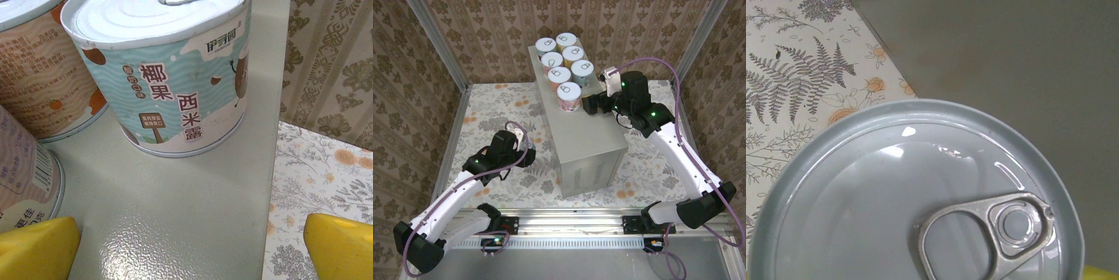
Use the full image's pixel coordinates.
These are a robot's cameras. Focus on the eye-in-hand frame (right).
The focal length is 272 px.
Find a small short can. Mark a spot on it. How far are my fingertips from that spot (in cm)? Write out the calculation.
Where the fingertips would meet: pixel (920, 266), depth ≈ 9.4 cm
Small short can: pixel (899, 237), depth ≈ 7.2 cm
Forward = object depth - fingertip depth = 7.2 - 9.4 = -2.2 cm
Right of the fingertips ≈ -0.6 cm
Down from the fingertips ≈ -1.6 cm
Total distance = √(forward² + right² + down²) = √((-2.2)² + (-0.6)² + (-1.6)²) = 2.8 cm
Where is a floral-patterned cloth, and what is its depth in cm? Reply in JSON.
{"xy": [760, 104], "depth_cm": 28.4}
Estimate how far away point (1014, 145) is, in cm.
7.9
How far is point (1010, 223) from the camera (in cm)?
7.2
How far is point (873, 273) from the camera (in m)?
0.07
